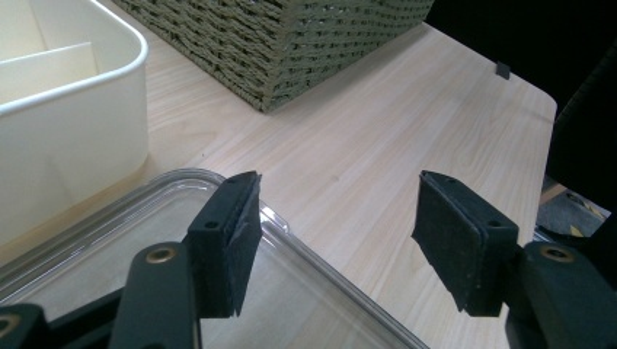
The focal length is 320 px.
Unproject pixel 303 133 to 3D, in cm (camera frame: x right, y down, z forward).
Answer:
(-0.5, -3.4, 25.7)

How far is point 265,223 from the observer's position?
195mm

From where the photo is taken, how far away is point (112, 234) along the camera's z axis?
16.4 cm

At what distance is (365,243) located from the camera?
0.678 feet

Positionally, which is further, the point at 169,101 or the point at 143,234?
the point at 169,101

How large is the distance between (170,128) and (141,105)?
62 mm

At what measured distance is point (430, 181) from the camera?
0.096 m

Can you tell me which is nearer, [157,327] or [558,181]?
[157,327]

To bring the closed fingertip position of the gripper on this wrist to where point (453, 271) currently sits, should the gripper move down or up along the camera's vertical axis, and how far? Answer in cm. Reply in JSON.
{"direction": "down", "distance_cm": 1.8}

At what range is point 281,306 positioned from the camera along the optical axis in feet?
0.545

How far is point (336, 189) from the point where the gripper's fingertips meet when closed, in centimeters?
11.6

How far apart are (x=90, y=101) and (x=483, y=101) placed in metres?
0.398

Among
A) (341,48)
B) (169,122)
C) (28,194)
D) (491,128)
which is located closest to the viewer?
(28,194)

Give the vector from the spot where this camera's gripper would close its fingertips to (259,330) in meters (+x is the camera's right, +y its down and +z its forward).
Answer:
(-0.034, 0.070, 0.043)

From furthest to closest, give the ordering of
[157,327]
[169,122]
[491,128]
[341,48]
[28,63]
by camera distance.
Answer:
[491,128]
[341,48]
[169,122]
[28,63]
[157,327]

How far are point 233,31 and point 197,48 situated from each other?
50mm

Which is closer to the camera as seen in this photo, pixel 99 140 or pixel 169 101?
pixel 99 140

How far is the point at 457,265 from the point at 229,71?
0.747 ft

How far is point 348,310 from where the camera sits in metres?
0.174

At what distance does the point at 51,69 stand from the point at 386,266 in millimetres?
224

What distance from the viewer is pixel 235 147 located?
22.7cm

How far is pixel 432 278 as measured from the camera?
204 mm

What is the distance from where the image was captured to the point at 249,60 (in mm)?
236

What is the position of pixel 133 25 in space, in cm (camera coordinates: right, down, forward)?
(-16.0, -13.5, 28.4)

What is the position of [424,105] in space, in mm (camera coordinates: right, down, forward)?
(123, -74, 336)

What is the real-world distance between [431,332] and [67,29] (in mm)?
280

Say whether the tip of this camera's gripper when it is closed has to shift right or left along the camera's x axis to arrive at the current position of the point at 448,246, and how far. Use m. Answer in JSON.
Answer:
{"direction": "right", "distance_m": 0.028}
